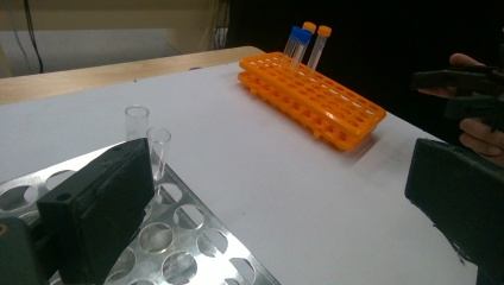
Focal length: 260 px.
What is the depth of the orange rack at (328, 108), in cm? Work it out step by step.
Actual size ≈ 23.8 cm
Edges: (239, 61), (367, 132)
Apparent size = √((367 − 239)² + (132 − 61)²) = 146 px
Depth = focal length × actual size / apparent size = 260 × 23.8 / 146 = 42.4 cm
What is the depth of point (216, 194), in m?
0.277
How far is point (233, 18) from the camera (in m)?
1.452
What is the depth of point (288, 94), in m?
0.405
